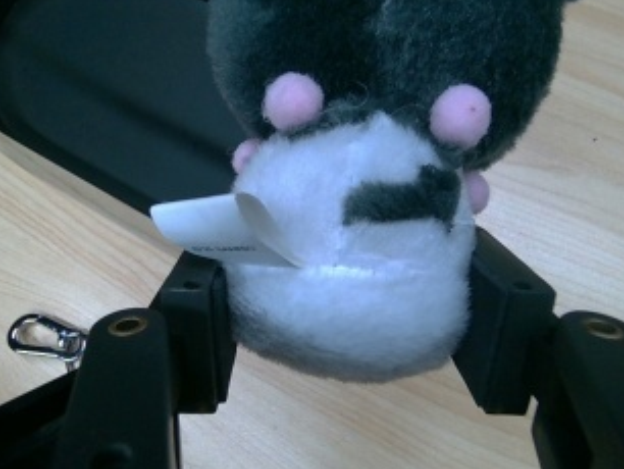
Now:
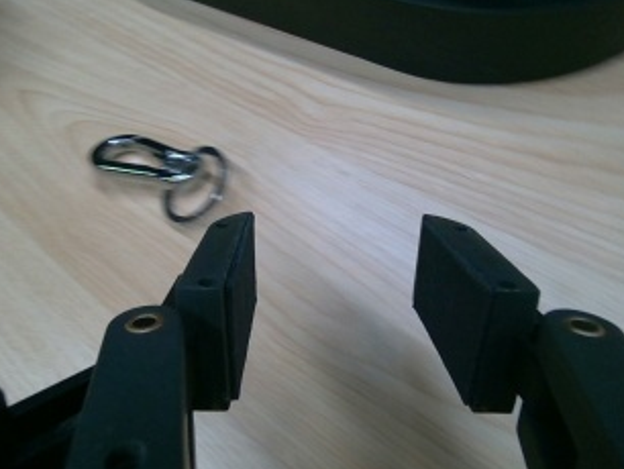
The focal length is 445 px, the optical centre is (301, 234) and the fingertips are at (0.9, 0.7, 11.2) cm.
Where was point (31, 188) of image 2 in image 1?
out of view
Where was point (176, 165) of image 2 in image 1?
[73, 345]
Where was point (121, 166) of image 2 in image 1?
[31, 349]
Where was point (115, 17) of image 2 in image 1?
out of view
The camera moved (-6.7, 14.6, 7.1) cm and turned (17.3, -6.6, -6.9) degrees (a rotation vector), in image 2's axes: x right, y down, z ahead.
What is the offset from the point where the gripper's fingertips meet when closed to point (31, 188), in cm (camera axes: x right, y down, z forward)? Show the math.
In image 1: out of view, so can't triangulate
Depth ≈ 18.1 cm
Right of the camera = (x - centre x) * depth / focal length = (31 - 301) * 18.1 / 445 = -11.0 cm
Down from the camera = (y - centre y) * depth / focal length = (188 - 234) * 18.1 / 445 = -1.9 cm
From the fingertips = (right, down, depth) - fingertips = (-11.0, -1.9, 18.1) - (0.9, 0.7, 11.2) = (-11.9, -2.6, 6.9) cm
Would closing now pinch that exact spot? no
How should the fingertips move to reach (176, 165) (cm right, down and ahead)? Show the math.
In image 1: (73, 345)
Lens distortion: small
With the camera's turn undone = (73, 345) rotated by (-17.3, 6.6, 6.9) degrees = (91, 464)
Shift in y = 464 - 165 = 299 px
Pixels from centre = 464 - 234 = 230 px
Depth = (focal length * move down - pixels from centre * move ahead) / shift = (445 * 14.6 - 230 * 7.1) / 299 = (6497 - 1633) / 299 = 4864 / 299 = 16.3 cm
Right of the camera = (x - centre x) * depth / focal length = (176 - 301) * 16.3 / 445 = -4.6 cm
Down from the camera = (y - centre y) * depth / focal length = (165 - 234) * 16.3 / 445 = -2.5 cm
From the fingertips = (right, down, depth) - fingertips = (-4.6, -2.5, 16.3) - (0.9, 0.7, 11.2) = (-5.5, -3.2, 5.1) cm
Would closing now pinch that exact spot? no
